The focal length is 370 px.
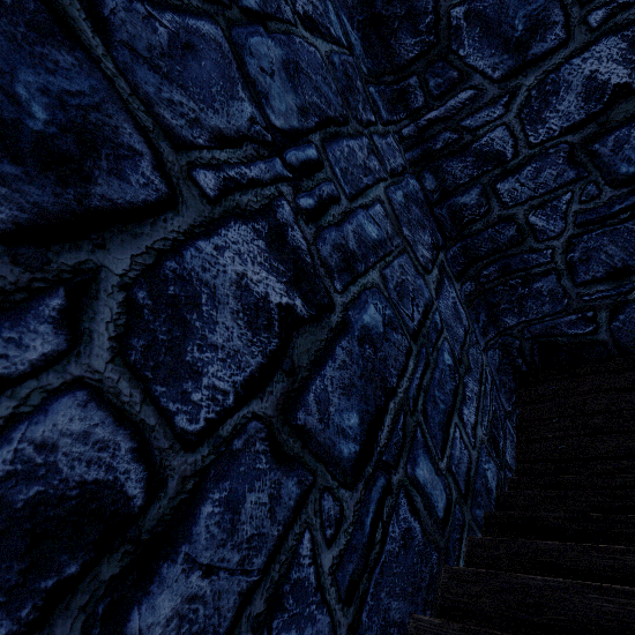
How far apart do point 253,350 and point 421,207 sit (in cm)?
291

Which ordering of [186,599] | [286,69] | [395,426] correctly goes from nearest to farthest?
[186,599] < [395,426] < [286,69]

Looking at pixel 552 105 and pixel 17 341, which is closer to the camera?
pixel 17 341

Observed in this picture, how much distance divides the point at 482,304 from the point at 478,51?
7.86 feet

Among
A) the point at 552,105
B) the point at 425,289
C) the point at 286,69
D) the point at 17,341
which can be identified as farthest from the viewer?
the point at 552,105

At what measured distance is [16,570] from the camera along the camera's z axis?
0.64 metres

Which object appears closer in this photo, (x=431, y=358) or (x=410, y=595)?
(x=410, y=595)

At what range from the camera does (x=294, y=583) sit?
115cm

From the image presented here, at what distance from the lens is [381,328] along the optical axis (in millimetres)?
2207

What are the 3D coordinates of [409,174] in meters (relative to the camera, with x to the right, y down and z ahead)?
(0.86, -1.34, 3.63)

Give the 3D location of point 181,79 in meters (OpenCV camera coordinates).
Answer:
(-0.52, -0.90, 1.43)

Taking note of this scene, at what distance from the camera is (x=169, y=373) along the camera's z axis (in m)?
1.02

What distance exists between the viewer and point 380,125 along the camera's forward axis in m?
3.32

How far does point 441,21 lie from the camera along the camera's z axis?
11.7 feet

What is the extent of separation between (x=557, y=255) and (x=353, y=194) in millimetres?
2707

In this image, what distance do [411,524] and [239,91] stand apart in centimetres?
224

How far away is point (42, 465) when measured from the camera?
0.72 meters

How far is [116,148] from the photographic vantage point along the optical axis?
110 centimetres

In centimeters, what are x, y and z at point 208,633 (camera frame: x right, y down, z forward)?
(-28, 81, 89)

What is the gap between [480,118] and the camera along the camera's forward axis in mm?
3755

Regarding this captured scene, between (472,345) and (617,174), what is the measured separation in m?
1.93

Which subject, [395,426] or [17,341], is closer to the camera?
[17,341]

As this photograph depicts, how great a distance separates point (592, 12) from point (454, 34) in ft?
3.37
